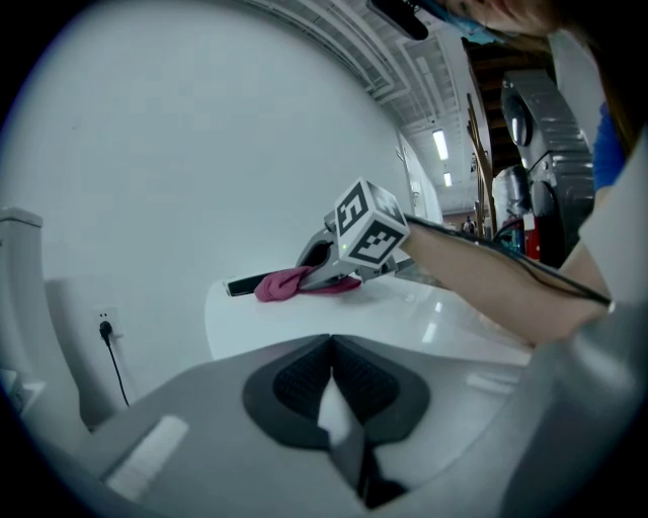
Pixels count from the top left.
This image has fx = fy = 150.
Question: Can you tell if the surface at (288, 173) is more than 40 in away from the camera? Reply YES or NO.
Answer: NO

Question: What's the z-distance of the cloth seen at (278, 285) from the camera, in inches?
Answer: 9.0 in

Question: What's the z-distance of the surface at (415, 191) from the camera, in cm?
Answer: 216.4 cm

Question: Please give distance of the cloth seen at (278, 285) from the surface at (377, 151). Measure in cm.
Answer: 164.1 cm

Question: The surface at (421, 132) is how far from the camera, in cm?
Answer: 219.5 cm

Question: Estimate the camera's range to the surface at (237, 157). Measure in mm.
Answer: 463 mm

